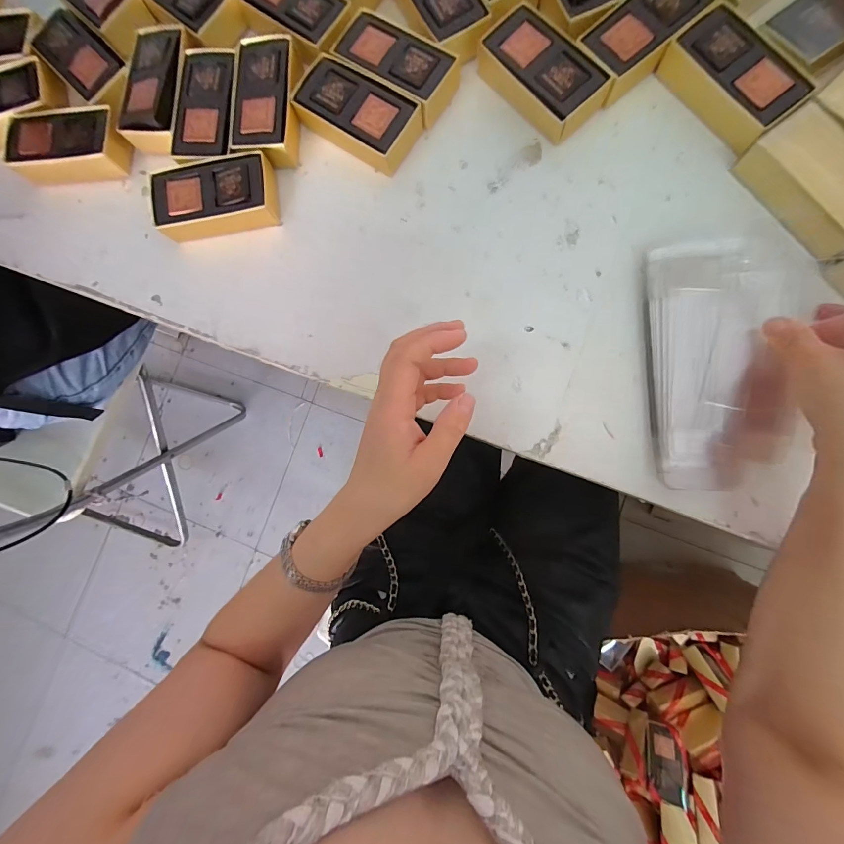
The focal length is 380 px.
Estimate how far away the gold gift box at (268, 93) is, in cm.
37.7
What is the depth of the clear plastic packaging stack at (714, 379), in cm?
31.7
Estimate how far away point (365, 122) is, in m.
0.353
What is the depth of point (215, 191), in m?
0.359
